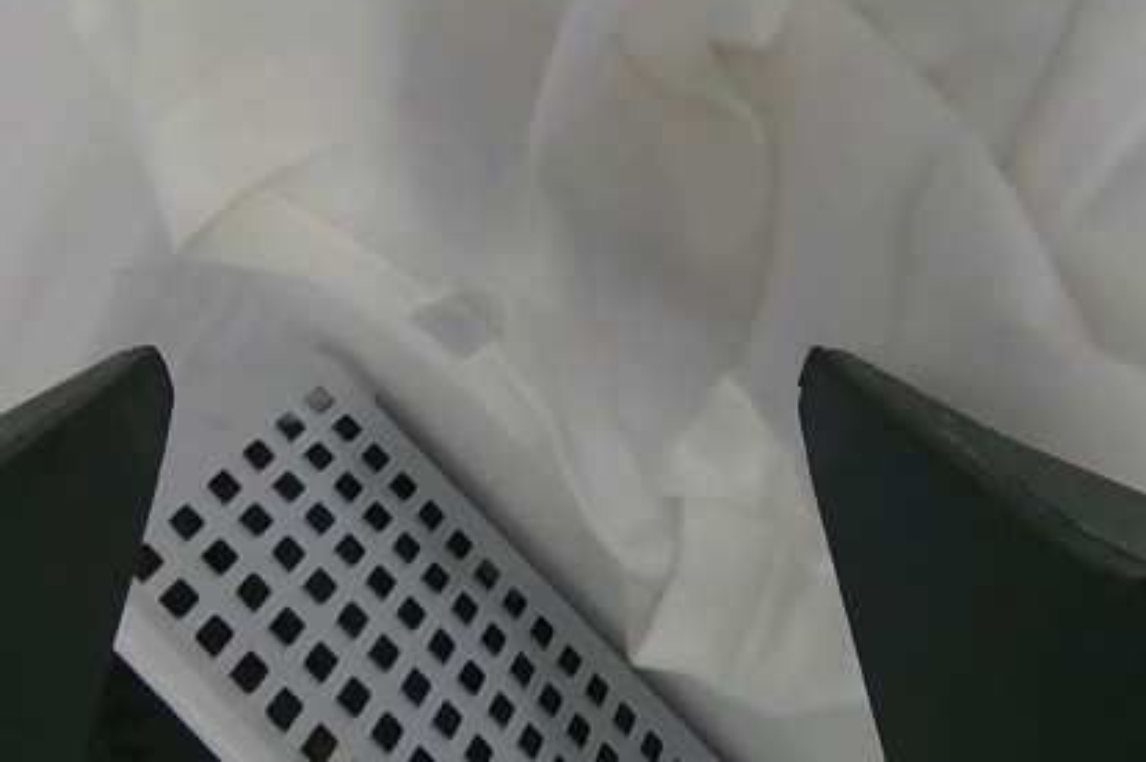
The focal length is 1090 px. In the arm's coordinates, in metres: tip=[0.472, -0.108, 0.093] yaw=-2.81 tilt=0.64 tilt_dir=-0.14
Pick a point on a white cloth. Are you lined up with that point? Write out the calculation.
White cloth: at (918, 37)
Going straight down, the gripper lands at: (682, 175)
Error right in the image ≈ 0.032 m
Error up in the image ≈ 0.030 m
Image right, in the arm's axes = (cos(yaw), sin(yaw)) = (cos(-2.81), sin(-2.81)) = (-0.946, -0.326)
Image up, in the arm's axes = (-sin(yaw), cos(yaw)) = (0.326, -0.946)
Move = error right · image right + error up · image up = 0.032 · (-0.946, -0.326) + 0.030 · (0.326, -0.946) = (-0.020, -0.039) m
New position = tip + move = (0.472, -0.108) + (-0.020, -0.039) = (0.452, -0.147) m
Distance to move = √((-0.020)² + (-0.039)²) = 0.044 m
Lined up (within 0.02 m)? 0.044 ≥ 0.02, so no
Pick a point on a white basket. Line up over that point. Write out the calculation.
White basket: at (335, 619)
Going straight down, the gripper lands at: (682, 175)
Error right in the image ≈ -0.050 m
Error up in the image ≈ -0.108 m
Image right, in the arm's axes = (cos(yaw), sin(yaw)) = (cos(-2.81), sin(-2.81)) = (-0.946, -0.326)
Image up, in the arm's axes = (-sin(yaw), cos(yaw)) = (0.326, -0.946)
Move = error right · image right + error up · image up = -0.050 · (-0.946, -0.326) + (-0.108) · (0.326, -0.946) = (0.012, 0.118) m
New position = tip + move = (0.472, -0.108) + (0.012, 0.118) = (0.484, 0.010) m
Distance to move = √(0.012² + 0.118²) = 0.119 m
Lined up already (within 0.02 m)? 0.119 ≥ 0.02, so no
